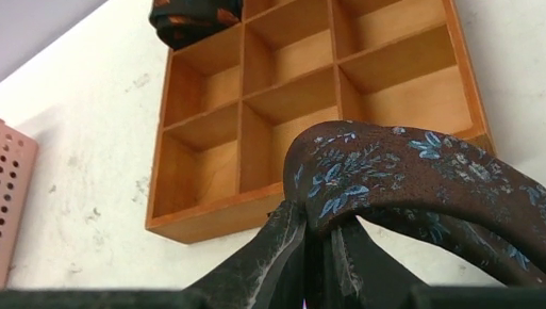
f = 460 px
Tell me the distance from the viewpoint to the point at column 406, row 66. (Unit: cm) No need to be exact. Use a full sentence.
The estimated depth of the point at column 406, row 66 from the camera is 33 cm.
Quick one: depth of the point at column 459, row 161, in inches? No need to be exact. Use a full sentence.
Measured from the camera, the point at column 459, row 161 is 5 in away.
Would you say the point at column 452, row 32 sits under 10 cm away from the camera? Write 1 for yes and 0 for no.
0
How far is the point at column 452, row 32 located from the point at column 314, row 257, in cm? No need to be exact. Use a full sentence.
The distance separating the point at column 452, row 32 and the point at column 314, row 257 is roughly 22 cm.
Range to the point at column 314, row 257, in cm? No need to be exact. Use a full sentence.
Seen from the camera, the point at column 314, row 257 lies at a depth of 12 cm.
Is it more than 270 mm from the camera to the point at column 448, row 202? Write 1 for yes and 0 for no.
0
